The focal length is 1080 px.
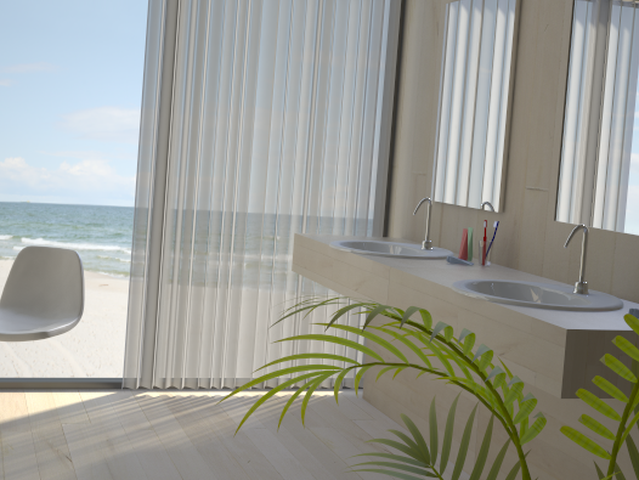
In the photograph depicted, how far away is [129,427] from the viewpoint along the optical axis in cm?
437

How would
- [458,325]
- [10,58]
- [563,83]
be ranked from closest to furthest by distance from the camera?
[458,325] < [563,83] < [10,58]

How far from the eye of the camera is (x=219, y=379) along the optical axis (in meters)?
4.99

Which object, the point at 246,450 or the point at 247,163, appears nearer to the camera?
the point at 246,450

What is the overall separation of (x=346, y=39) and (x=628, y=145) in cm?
194

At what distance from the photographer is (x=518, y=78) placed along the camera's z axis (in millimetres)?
4079

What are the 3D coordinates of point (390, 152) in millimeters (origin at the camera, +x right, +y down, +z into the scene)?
(349, -429, 5252)

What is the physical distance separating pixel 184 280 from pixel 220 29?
3.76 ft

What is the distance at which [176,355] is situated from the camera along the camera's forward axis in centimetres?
497

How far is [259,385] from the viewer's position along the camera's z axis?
506cm

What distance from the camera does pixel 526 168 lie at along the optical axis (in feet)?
13.1

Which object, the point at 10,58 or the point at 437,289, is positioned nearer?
the point at 437,289

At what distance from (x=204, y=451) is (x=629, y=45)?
213 centimetres

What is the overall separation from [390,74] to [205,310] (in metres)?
1.41

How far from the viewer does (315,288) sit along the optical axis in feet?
16.9

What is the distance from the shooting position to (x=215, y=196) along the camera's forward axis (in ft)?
16.2

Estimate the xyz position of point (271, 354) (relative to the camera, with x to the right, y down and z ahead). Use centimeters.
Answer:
(-23, 54, 511)

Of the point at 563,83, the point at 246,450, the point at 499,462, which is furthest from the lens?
the point at 246,450

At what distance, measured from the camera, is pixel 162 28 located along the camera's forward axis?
476 centimetres

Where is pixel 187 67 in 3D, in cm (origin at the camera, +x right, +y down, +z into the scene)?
(-59, -77, 480)

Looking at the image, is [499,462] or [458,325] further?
[458,325]

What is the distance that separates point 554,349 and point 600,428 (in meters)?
1.42

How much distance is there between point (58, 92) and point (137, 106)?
1067mm
